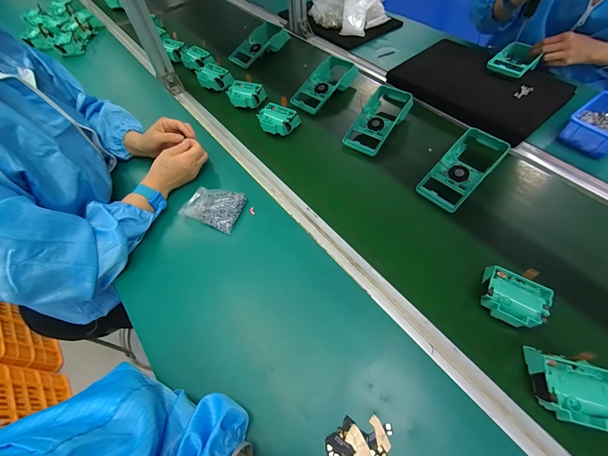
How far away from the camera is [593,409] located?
0.307 m

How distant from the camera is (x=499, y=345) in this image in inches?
15.14

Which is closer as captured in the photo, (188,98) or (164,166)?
(164,166)

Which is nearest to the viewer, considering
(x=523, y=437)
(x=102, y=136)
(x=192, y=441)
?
(x=192, y=441)

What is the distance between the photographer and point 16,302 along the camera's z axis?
38.6 cm

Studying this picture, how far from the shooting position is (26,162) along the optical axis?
35.4 centimetres

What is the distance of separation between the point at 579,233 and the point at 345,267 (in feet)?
1.424

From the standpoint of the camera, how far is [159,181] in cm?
50.2

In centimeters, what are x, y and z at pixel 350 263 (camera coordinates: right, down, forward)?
(7.4, 5.6, 44.7)

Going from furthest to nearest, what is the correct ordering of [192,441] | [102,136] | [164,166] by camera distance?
[102,136], [164,166], [192,441]

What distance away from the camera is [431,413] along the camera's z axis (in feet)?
1.095

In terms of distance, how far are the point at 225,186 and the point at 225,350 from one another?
30.8 cm

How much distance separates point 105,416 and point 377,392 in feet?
0.938

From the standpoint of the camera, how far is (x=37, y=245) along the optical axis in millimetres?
356

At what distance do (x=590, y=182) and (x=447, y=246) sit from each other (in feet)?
0.996

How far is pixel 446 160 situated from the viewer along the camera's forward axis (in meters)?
0.530

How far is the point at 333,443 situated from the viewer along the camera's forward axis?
322 mm

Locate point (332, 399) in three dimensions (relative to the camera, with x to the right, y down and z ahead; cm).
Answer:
(3.6, 21.5, 34.9)

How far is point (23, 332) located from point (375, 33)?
1.550m

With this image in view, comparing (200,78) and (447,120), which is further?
(200,78)

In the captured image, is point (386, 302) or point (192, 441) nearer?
point (192, 441)

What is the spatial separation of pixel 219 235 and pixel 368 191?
0.302 m

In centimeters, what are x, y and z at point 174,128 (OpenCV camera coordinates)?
(-25.2, -19.4, 54.3)
